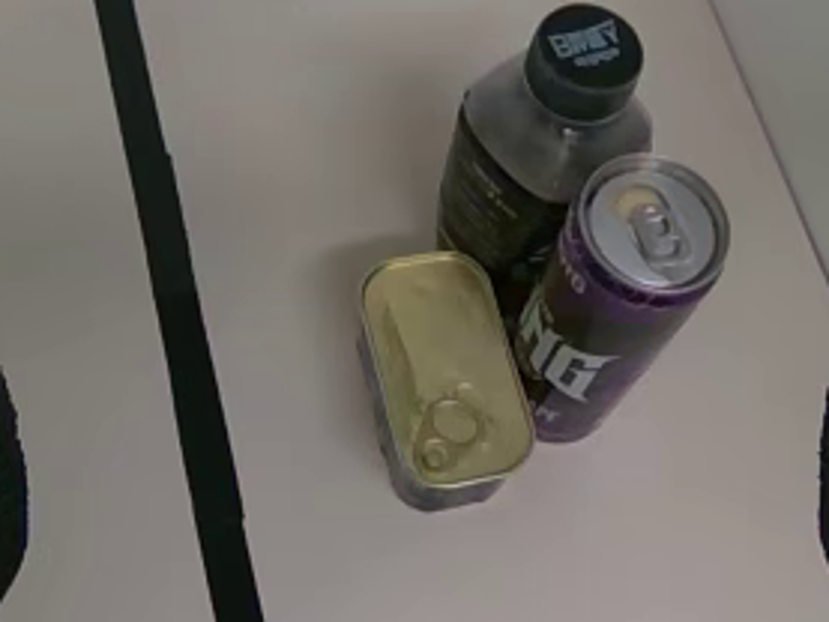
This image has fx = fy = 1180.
The black cap is roughly 1.5 inches across.
The can at pixel [647, 234] is roughly 2.0 inches across.
The black-capped bottle at pixel [555, 112] lies at a distance from the black cap at pixel [582, 61] of about 0.8 inches.
